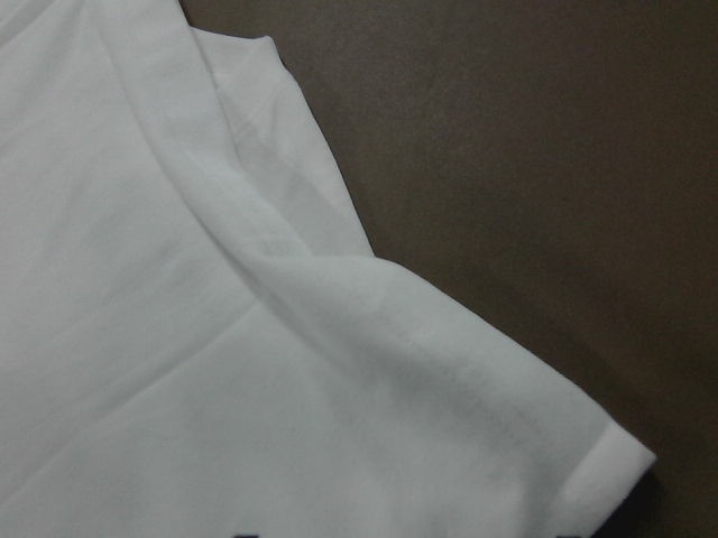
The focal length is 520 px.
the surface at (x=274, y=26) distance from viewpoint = 23.4 cm
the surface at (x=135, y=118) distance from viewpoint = 22.6 cm
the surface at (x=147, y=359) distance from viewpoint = 20.3 cm
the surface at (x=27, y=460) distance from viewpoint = 20.3 cm
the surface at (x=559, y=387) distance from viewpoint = 15.3 cm
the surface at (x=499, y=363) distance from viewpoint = 15.8 cm
